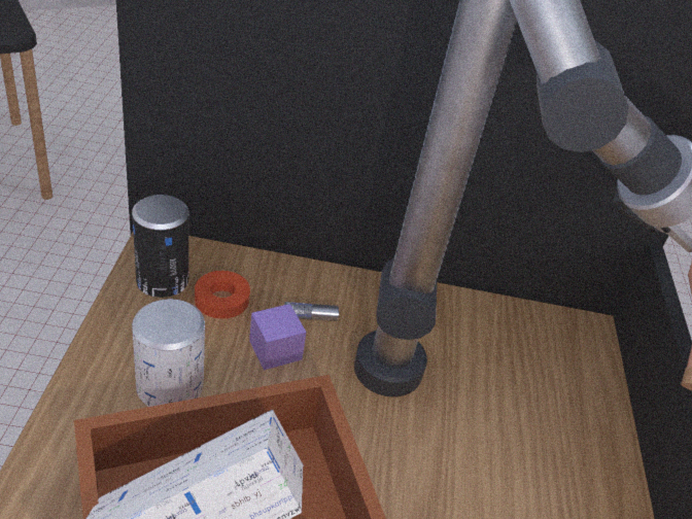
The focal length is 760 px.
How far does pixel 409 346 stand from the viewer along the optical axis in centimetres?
88.1

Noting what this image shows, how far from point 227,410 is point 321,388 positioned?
0.332ft

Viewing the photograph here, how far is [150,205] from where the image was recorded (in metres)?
0.93

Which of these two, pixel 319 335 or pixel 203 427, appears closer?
pixel 203 427

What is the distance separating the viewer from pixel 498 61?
0.65 m

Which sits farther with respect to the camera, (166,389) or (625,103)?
(166,389)

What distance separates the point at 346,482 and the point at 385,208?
1.273 ft

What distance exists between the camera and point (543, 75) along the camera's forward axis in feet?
1.99

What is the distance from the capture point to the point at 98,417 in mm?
752

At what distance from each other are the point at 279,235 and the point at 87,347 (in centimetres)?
29.8

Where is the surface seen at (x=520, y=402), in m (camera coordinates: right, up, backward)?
(0.218, -0.178, -0.935)

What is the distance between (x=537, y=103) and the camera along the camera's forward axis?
88.7cm

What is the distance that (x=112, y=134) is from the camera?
234.3 cm

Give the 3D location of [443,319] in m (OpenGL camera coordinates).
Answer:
(0.133, -0.082, -1.026)

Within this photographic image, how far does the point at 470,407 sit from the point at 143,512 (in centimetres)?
44.1

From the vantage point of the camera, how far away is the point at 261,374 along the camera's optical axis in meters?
0.91

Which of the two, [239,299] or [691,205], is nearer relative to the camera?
[691,205]

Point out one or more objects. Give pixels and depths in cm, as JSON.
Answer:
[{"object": "cube", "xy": [277, 336], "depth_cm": 89.6}, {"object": "battery", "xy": [315, 311], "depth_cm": 97.9}]
